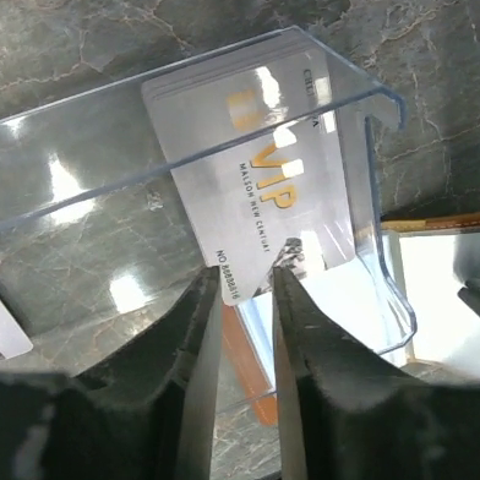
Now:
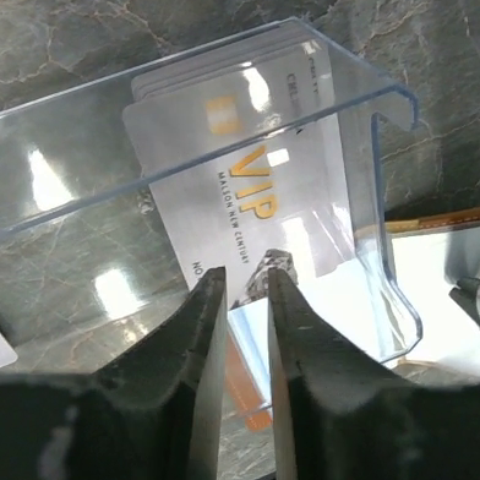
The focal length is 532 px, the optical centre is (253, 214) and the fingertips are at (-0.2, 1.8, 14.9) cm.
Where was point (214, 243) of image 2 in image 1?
[236, 232]
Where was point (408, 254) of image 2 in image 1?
[414, 253]
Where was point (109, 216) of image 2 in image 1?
[132, 209]
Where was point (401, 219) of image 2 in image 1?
[409, 219]
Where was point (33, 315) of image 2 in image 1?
[59, 303]
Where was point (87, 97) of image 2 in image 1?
[115, 94]
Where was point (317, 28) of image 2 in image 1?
[323, 35]
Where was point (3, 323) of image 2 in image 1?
[22, 313]
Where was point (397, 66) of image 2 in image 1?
[407, 70]
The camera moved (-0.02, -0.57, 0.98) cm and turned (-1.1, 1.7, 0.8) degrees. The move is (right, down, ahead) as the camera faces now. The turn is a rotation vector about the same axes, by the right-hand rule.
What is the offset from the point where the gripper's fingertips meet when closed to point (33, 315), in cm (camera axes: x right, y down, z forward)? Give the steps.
In image 1: (59, 303)
Lens distortion: small
With the camera's turn undone = (59, 303) rotated by (1.1, -1.7, -0.8) degrees = (43, 296)
Shift in y = 296 - 315 = -19 px
Pixels from centre = 296 - 214 = 82 px
Depth = (focal length * move down - pixels from centre * move ahead) / shift = (532 * (-0.57) - 82 * 0.98) / (-19) = (-303.24 - 80.36) / (-19) = -383.6 / (-19) = 20.2 cm
Right of the camera = (x - centre x) * depth / focal length = (33 - 253) * 20.2 / 532 = -8.4 cm
Down from the camera = (y - centre y) * depth / focal length = (315 - 214) * 20.2 / 532 = 3.8 cm
Offset = (right, down, depth) - fingertips = (-8.4, 3.8, 20.2) - (-0.2, 1.8, 14.9) = (-8.2, 2.0, 5.3) cm
Would the fingertips close on that exact spot? no
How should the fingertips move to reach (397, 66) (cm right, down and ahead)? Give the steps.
In image 1: (407, 70)
Lens distortion: small
With the camera's turn undone = (407, 70) rotated by (1.1, -1.7, -0.8) degrees = (389, 58)
Shift in x = 389 - 397 = -8 px, too small to triangulate
Depth by eye: about 18.2 cm
Right of the camera = (x - centre x) * depth / focal length = (397 - 253) * 18.2 / 532 = 4.9 cm
Down from the camera = (y - centre y) * depth / focal length = (66 - 214) * 18.2 / 532 = -5.1 cm
Offset = (right, down, depth) - fingertips = (4.9, -5.1, 18.2) - (-0.2, 1.8, 14.9) = (5.1, -6.9, 3.3) cm
Would the fingertips close on that exact spot? no
